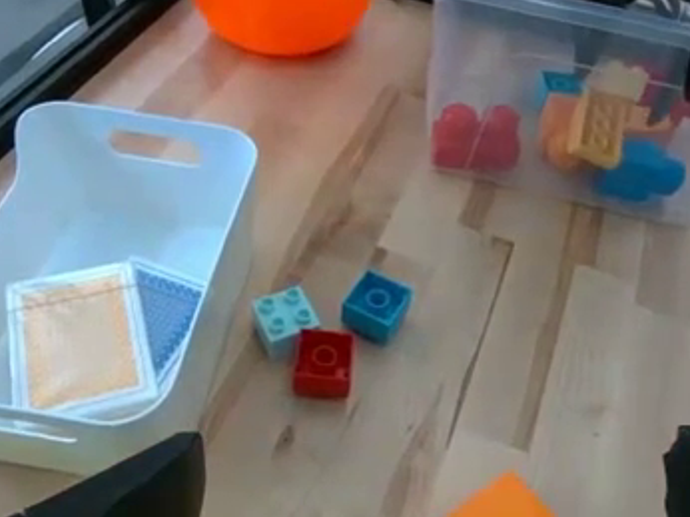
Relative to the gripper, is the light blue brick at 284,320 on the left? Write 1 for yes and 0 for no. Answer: 1
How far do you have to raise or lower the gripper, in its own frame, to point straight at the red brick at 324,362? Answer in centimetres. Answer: Down 8.0 cm.
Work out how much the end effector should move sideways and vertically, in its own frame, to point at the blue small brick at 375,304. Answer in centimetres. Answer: Left 0.9 cm and down 5.5 cm.
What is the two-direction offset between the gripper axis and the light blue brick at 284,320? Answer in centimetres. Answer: Left 6.1 cm and down 5.8 cm.
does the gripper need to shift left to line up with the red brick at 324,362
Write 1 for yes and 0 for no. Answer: 1
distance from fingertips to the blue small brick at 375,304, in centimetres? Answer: 28.3 cm.
